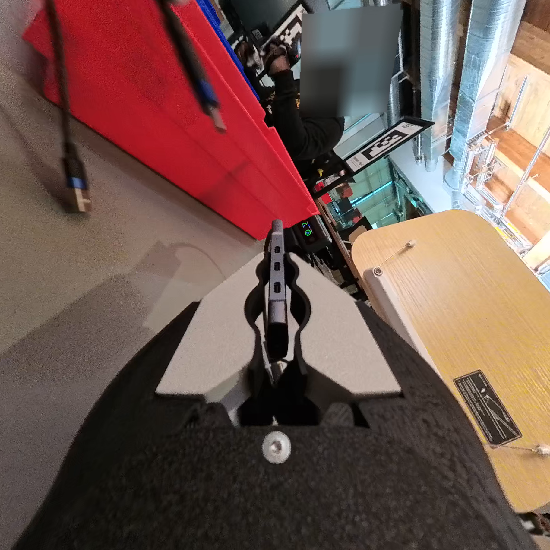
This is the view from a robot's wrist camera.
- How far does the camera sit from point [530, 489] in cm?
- roughly 22.8 centimeters
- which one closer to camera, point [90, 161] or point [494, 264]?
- point [90, 161]
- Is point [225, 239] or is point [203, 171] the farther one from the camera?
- point [225, 239]
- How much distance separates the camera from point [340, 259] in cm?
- roughly 250.4 centimeters
